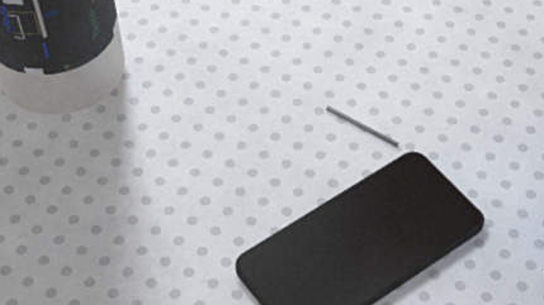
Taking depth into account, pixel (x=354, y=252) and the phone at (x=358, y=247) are 0.4 cm apart.
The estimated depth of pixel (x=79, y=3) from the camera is 56.7 cm.
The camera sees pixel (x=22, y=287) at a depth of 55.4 cm.
